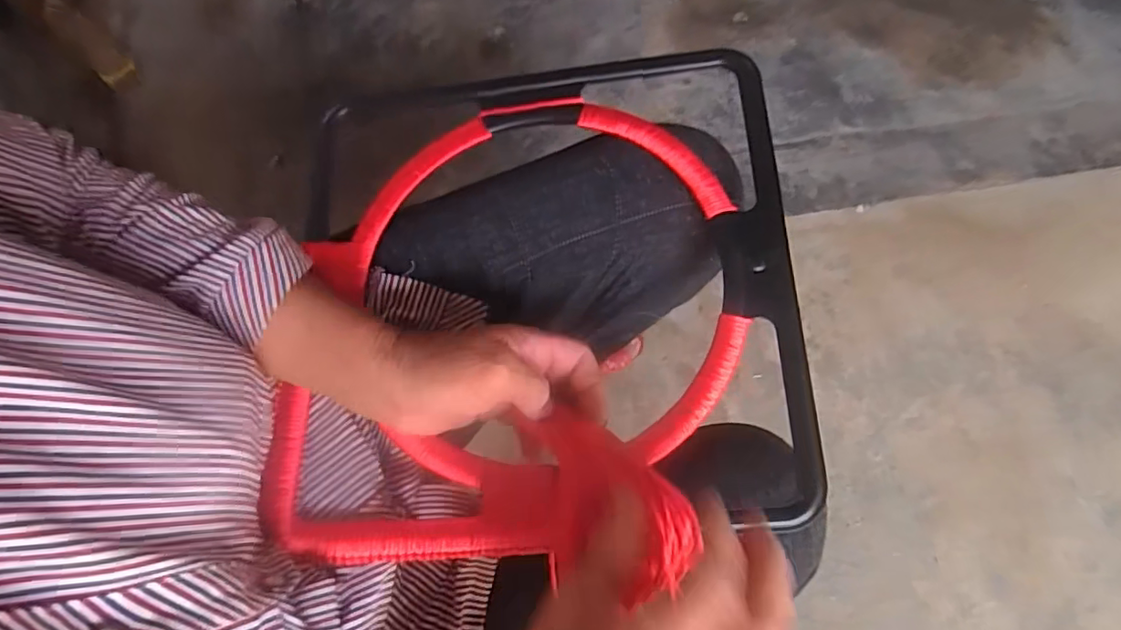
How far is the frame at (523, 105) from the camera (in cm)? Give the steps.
Edge pixels: (263, 474), (826, 471)
Actual span ≈ 36.3 cm
Span in pixels = √((826 − 263)² + (474 − 471)²) = 563 px
Focal length ≈ 570 px
Depth = focal length × actual span / span in pixels = 570 × 36.3 / 563 = 36.8 cm
